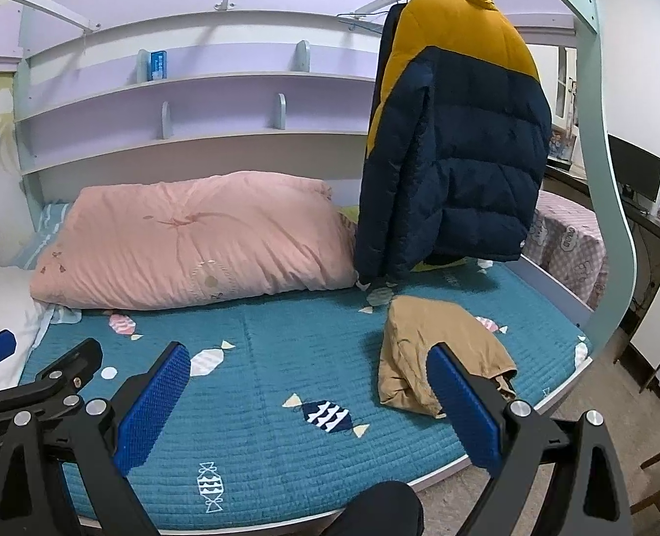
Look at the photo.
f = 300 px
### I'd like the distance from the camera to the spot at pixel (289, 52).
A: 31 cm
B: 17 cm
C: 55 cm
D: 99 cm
D

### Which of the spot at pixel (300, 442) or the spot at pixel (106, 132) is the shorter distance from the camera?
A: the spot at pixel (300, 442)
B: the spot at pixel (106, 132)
A

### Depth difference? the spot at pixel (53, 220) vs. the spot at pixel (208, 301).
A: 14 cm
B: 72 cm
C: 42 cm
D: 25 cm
A

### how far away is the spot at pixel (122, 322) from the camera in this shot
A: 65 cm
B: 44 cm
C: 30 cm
A

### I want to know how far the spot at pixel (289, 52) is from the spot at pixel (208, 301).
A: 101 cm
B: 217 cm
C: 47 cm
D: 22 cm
A

